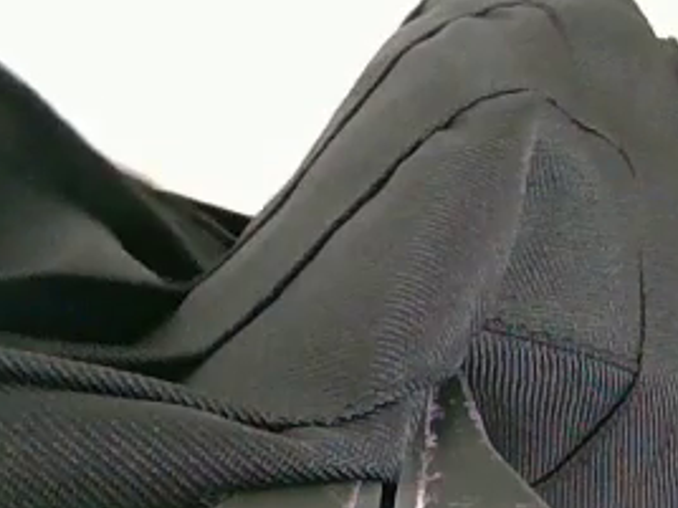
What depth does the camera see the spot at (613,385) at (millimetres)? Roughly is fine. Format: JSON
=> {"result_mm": 149}
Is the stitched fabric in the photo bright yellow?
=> No, it is dark grey.
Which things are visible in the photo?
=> Dark seamed fabric and a pale background.
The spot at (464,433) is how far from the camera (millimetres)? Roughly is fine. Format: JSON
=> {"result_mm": 107}
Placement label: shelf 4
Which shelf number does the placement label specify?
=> The placement label specifies shelf 4.
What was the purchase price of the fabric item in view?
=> The photo cannot show that.
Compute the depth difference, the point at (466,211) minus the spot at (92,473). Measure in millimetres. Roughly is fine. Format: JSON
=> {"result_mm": 41}
